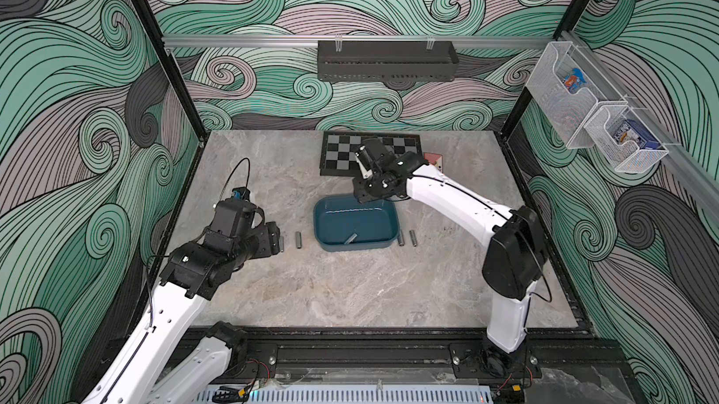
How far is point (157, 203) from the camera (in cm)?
98.6
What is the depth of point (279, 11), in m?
0.920
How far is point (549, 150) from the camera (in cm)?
102.7
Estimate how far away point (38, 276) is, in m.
0.593
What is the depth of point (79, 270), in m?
0.688
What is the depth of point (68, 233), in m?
0.661
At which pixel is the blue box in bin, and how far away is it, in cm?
(638, 134), 65.5 cm
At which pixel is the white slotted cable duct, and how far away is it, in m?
(410, 394), 0.711 m
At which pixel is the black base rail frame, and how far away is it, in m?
(561, 353), 0.770 m
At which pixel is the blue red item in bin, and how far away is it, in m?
(576, 78), 0.844 m
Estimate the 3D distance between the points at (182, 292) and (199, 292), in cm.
2.3
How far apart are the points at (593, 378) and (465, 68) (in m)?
0.882
